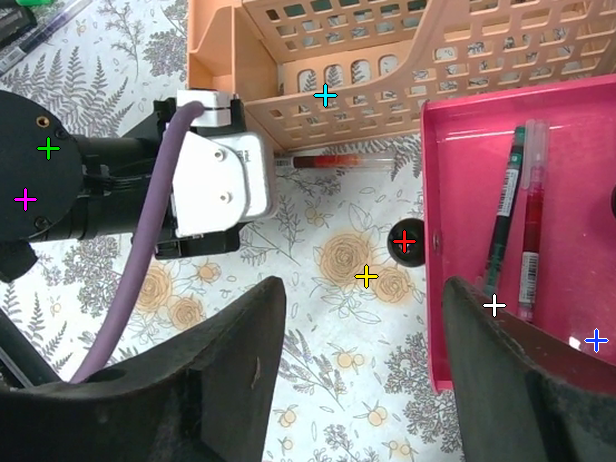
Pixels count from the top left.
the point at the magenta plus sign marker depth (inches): 7.6
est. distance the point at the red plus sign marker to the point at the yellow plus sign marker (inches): 3.6
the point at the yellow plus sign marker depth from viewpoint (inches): 14.7
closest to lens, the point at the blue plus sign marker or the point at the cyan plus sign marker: point at the blue plus sign marker
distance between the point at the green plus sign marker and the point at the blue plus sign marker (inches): 11.2
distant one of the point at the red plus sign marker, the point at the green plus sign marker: point at the red plus sign marker
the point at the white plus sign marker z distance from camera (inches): 4.4
